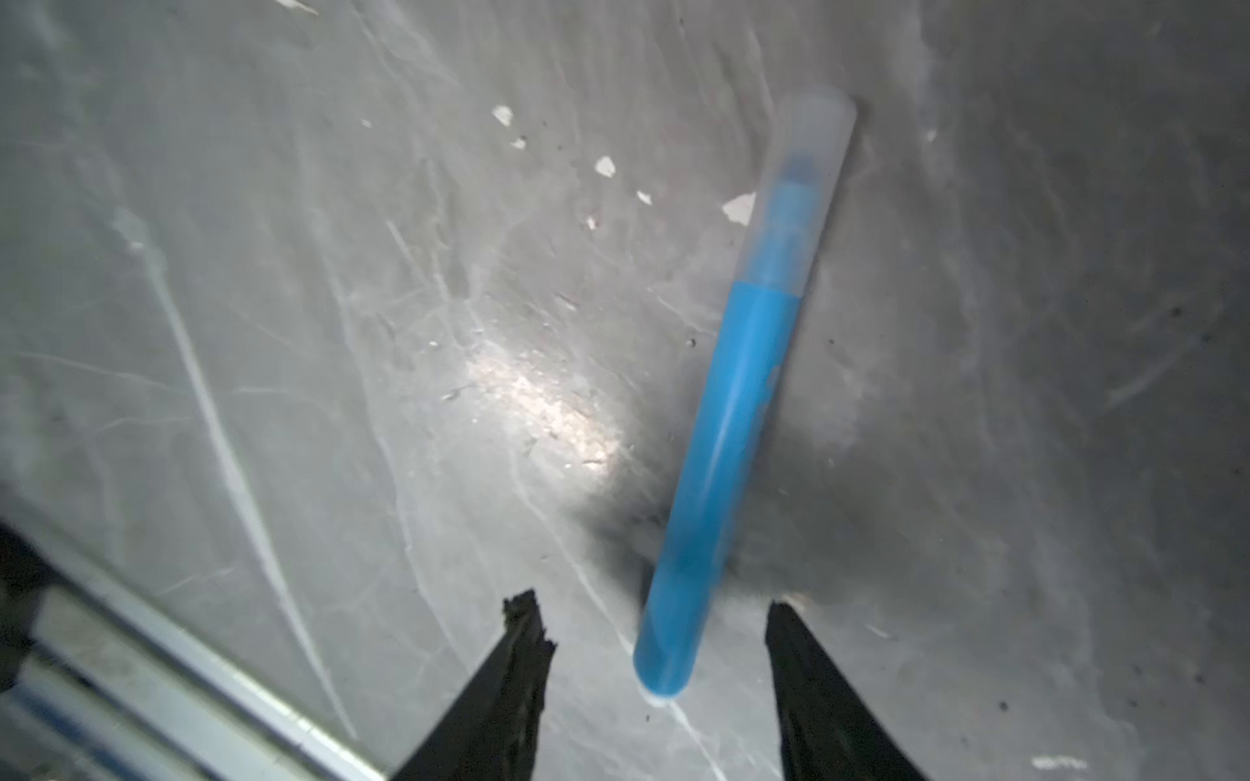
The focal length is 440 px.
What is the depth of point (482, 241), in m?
0.109
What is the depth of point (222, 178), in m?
0.117
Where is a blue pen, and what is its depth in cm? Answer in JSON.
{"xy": [730, 405], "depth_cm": 9.2}
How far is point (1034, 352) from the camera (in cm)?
9.5
